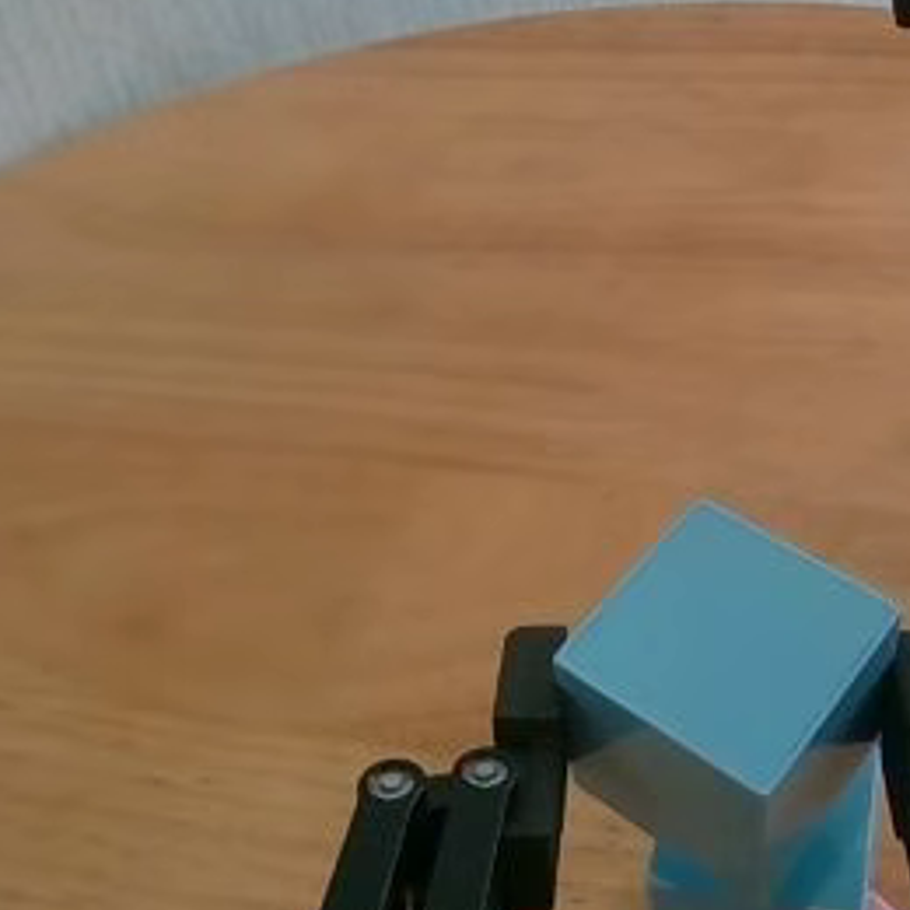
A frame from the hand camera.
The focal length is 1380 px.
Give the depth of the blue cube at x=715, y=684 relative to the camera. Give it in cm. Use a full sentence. The estimated depth of the blue cube at x=715, y=684 from the camera is 15.8cm.
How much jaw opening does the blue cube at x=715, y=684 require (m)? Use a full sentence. The true width of the blue cube at x=715, y=684 is 0.037m.
